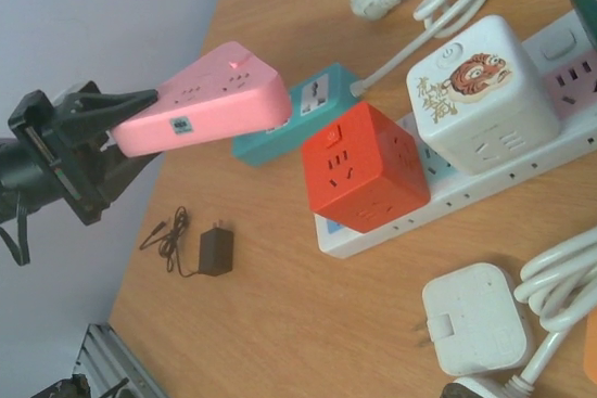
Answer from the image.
Operator: Does the white adapter at pixel (480, 332) have a width smaller than 9 cm? (Y/N)
Robot: Y
Operator: What vertical direction in the picture is the white cube at pixel (484, 111) from the white adapter at pixel (480, 332), up or down?
Robot: up
Operator: In the image, to move the white power strip at pixel (455, 191) to the white adapter at pixel (480, 332), is the direction down or up?
Robot: down
Operator: Does the white adapter at pixel (480, 332) have to shift right or left so it's in the horizontal middle of the photo?
Robot: left
